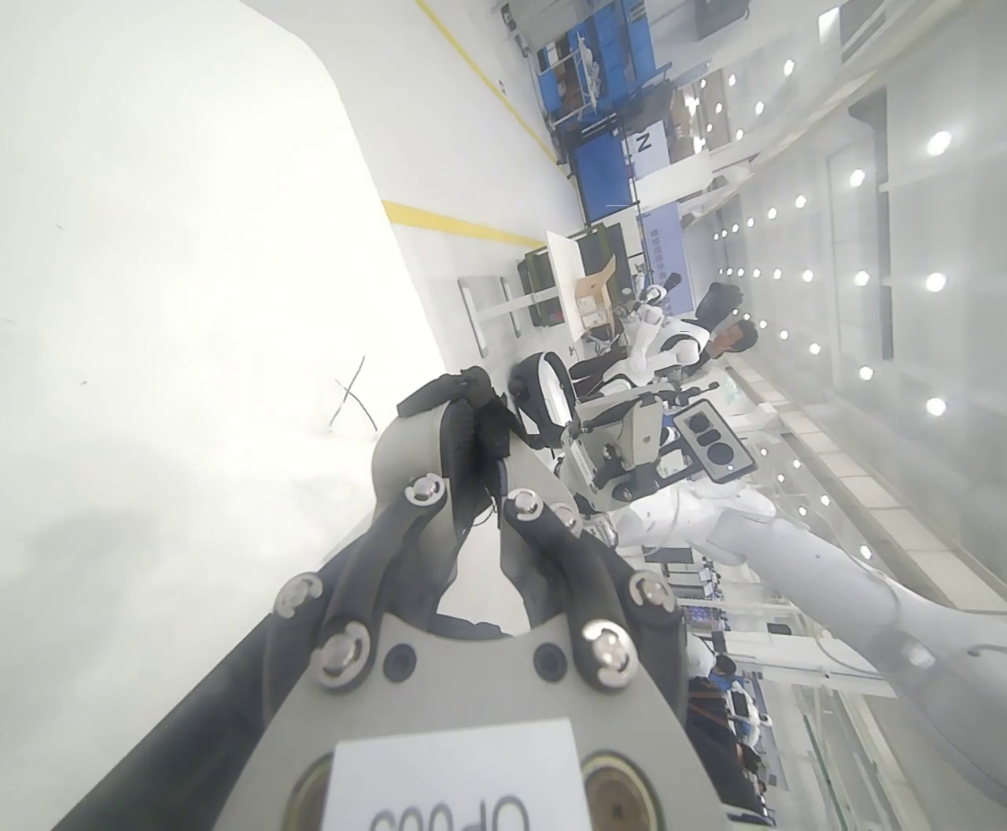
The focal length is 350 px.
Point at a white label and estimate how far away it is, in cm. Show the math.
Location: (451, 776)
Edge pixels: (328, 774), (580, 774)
Size in the image = 580 - 328 = 252 px
Real size ≈ 3.4 cm
Distance from the camera = focal length * real size / size in the image = 350 * 3.4 / 252 = 4.7 cm
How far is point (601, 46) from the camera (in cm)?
439.1
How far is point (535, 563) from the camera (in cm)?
8.3
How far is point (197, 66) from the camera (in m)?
0.346
